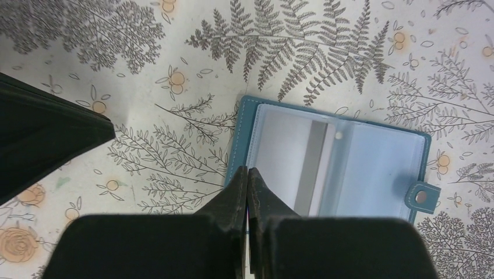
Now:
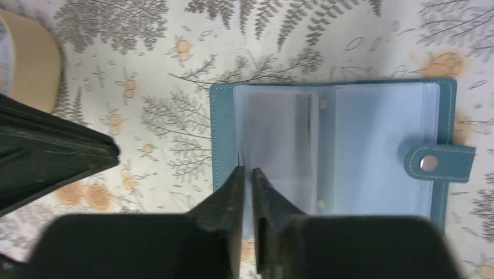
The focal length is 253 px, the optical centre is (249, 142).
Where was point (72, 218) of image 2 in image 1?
on the gripper
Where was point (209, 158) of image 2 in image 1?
[191, 200]
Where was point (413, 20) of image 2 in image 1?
[383, 102]
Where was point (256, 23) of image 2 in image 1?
[260, 74]
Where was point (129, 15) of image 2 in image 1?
[110, 28]
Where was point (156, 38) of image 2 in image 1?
[144, 62]
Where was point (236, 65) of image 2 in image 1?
[234, 110]
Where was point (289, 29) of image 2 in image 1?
[290, 87]
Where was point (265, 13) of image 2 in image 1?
[269, 66]
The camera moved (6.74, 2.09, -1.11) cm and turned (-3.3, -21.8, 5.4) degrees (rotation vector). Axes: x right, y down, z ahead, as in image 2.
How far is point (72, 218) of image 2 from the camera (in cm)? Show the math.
In image 1: it moves with the camera, so can't triangulate
Depth ≈ 3.4 cm
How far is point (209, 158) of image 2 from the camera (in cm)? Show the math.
In image 1: (191, 200)
Lens distortion: small
Corrected for the turn = (191, 200) rotated by (3.3, 21.8, -5.4) degrees = (293, 185)
Shift in x = 293 - 209 = 84 px
Pixels from centre = 293 - 249 = 44 px
Depth = (focal length × move right - pixels from centre × move ahead) / shift = (253 × 6.74 - 44 × (-1.11)) / 84 = (1705.22 - (-48.84)) / 84 = 1754.06 / 84 = 20.9 cm
